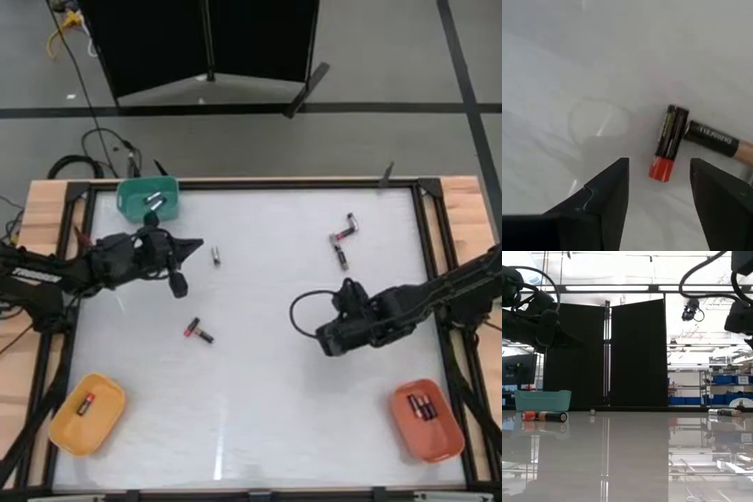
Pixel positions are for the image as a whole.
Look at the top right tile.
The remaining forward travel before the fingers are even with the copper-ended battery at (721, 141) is 3 cm.
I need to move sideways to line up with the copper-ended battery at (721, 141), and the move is 4 cm right.
